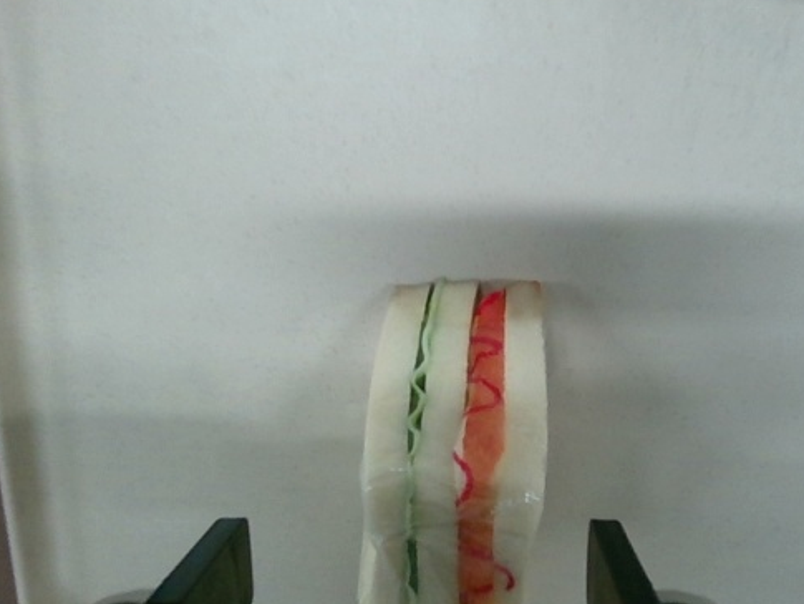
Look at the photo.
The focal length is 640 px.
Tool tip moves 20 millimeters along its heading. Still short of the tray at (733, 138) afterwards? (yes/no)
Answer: Yes.
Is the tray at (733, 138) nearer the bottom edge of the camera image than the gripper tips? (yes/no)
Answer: No.
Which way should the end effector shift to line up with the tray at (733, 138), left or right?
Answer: Right.
